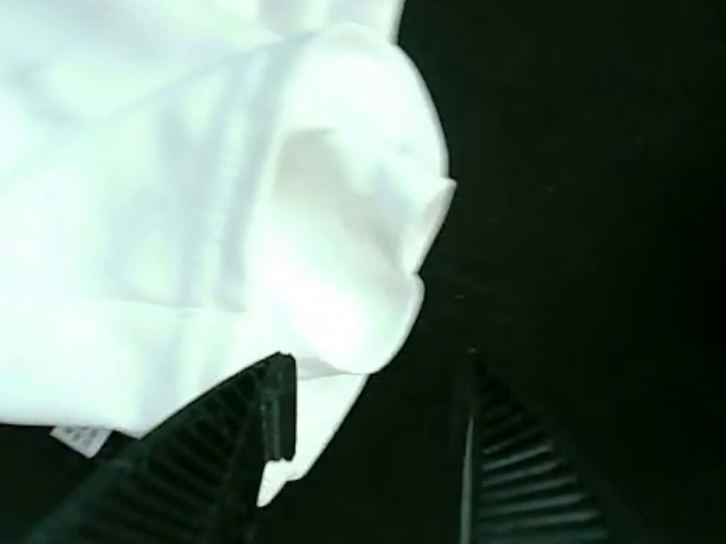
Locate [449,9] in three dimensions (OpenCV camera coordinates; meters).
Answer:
(0.026, -0.078, 0.206)

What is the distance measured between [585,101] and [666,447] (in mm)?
114

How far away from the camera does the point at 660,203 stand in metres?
0.219

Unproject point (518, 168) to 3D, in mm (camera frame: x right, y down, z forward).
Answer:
(47, -32, 213)

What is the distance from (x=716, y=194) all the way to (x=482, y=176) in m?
0.073

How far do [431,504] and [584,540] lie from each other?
146 mm

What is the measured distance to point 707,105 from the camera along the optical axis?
0.216 m

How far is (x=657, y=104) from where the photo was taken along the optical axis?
21.5 cm

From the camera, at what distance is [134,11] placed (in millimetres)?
189

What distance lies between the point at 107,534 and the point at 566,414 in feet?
0.562

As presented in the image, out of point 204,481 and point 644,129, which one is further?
point 644,129

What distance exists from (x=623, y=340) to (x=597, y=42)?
9.2 cm

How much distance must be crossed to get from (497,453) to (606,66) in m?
0.152

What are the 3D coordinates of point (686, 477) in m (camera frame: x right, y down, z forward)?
(0.104, 0.067, 0.231)

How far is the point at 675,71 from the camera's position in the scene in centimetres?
21.4

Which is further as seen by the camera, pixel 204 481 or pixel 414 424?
pixel 414 424

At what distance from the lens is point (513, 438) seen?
0.104m

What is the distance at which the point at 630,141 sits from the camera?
0.216 m

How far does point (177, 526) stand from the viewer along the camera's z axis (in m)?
0.087

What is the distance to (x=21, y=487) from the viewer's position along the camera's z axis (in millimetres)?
213

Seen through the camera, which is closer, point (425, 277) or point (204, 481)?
point (204, 481)
